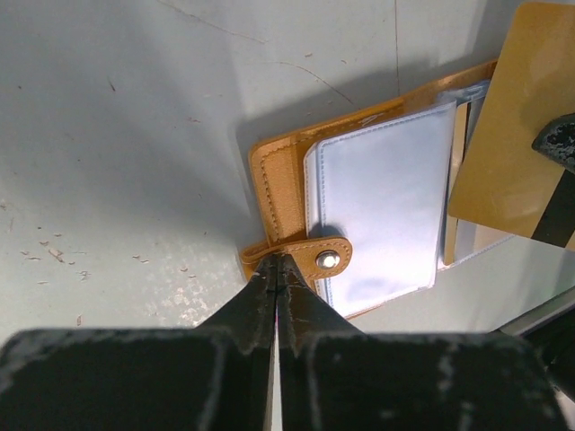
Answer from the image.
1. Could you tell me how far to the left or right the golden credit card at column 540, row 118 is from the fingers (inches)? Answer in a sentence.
For the fingers to line up with the golden credit card at column 540, row 118, the hand should shift 3.8 in right.
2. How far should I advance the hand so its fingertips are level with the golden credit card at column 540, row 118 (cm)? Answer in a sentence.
The approach-axis offset between the TCP and the golden credit card at column 540, row 118 is 3.7 cm.
